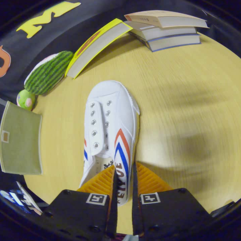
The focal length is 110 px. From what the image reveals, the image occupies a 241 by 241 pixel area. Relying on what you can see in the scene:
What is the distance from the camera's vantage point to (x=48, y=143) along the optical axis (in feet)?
0.900

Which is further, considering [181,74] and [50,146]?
[50,146]

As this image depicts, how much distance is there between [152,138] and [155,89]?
0.101 m

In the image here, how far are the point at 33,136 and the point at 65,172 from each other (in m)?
0.213

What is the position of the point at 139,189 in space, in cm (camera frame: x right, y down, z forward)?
(1.7, 7.4, 8.0)

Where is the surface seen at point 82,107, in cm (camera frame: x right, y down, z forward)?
(-9.1, -3.7, 24.8)

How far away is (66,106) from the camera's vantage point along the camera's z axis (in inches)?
11.12

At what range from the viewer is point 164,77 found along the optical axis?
182 millimetres

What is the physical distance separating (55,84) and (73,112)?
0.251 metres

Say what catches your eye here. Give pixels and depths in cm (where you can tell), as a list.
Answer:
- small green toy (25,99)
- striped green plush (48,72): 29.6 cm
- yellow-edged book (97,45): 21.3 cm

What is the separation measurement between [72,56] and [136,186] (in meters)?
0.501

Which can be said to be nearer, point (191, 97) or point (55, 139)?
point (191, 97)

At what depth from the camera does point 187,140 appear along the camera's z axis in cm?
13.3

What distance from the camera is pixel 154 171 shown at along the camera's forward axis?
5.47 inches

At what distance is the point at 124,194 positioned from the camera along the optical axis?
110mm

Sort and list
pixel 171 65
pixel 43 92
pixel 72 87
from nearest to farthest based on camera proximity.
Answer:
1. pixel 171 65
2. pixel 72 87
3. pixel 43 92

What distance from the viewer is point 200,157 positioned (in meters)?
0.116

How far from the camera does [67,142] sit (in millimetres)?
234
